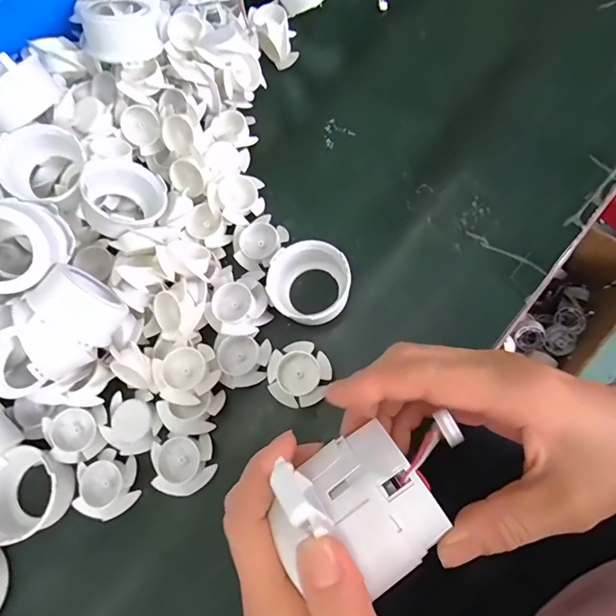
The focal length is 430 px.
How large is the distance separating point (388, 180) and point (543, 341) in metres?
0.65

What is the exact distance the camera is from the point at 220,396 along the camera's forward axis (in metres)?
0.28

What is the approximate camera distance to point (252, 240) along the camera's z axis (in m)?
0.31

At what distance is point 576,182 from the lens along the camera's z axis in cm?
30.4

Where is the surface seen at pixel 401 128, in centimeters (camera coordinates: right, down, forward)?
(7.2, -13.8, 33.2)

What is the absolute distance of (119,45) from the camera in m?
0.30

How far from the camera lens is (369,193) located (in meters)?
0.32

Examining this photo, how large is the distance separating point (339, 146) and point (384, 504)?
26.4cm

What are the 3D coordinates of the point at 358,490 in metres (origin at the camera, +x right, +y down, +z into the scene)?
(0.020, 0.071, 0.168)

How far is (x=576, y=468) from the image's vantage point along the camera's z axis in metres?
0.17

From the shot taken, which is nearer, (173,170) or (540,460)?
(540,460)

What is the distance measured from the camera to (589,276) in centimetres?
87.5

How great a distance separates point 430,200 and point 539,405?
184mm

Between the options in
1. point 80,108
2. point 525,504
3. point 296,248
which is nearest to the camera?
point 525,504

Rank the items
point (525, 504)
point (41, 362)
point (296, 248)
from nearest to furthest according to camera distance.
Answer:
1. point (525, 504)
2. point (41, 362)
3. point (296, 248)

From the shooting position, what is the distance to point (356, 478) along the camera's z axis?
17.1 cm

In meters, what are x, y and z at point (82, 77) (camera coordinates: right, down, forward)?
(-0.174, -0.178, 0.334)

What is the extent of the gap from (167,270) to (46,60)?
0.18 m

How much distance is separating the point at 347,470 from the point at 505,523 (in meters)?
0.06

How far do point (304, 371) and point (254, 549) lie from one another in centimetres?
12.9

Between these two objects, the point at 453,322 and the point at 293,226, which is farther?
the point at 293,226

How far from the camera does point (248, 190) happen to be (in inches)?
12.84
